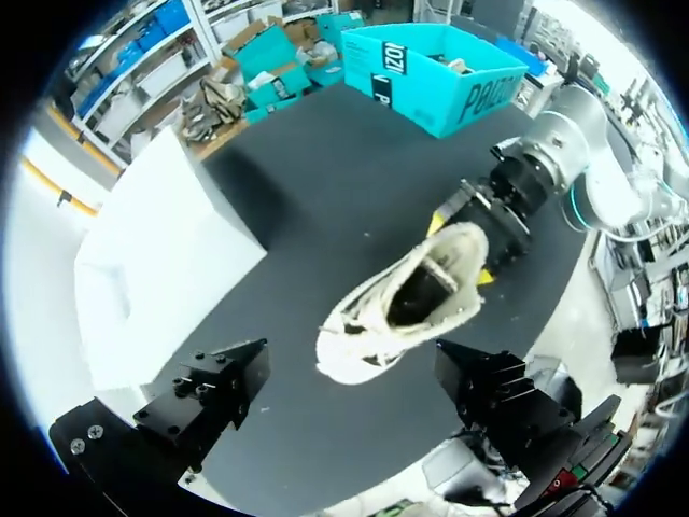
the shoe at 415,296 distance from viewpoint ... 23.2cm
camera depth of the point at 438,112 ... 31.3cm
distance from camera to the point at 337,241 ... 32.1cm
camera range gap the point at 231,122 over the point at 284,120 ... 83.3cm
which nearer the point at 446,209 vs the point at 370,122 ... The point at 446,209
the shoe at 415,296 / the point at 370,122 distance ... 35.0cm
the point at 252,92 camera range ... 89.1cm
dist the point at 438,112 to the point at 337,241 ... 29.2cm
